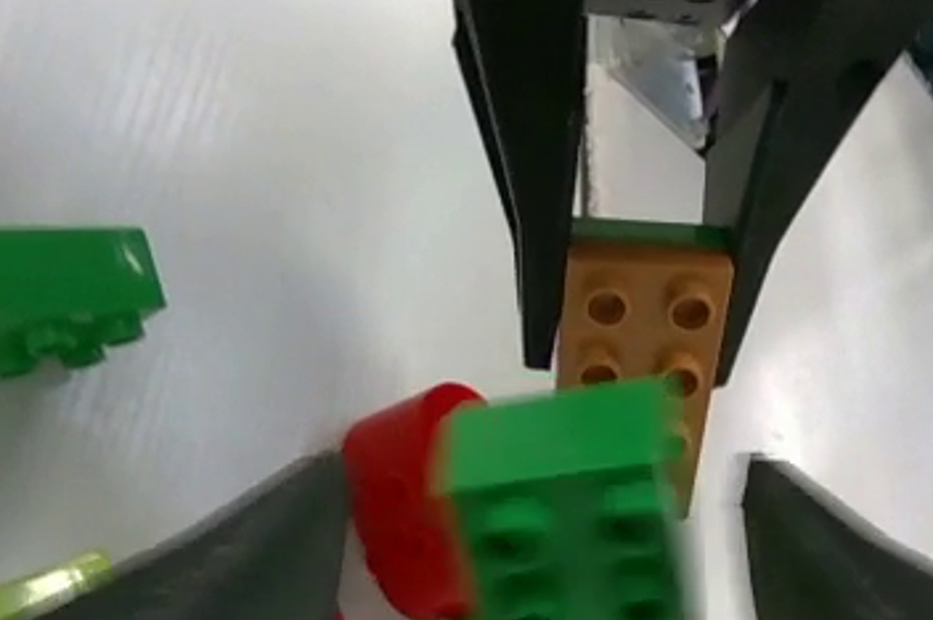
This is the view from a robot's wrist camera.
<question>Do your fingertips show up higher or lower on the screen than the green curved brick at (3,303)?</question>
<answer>lower</answer>
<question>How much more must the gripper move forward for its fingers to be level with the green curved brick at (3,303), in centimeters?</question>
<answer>roughly 5.4 cm</answer>
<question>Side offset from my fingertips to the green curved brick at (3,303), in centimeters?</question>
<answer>10.5 cm left</answer>
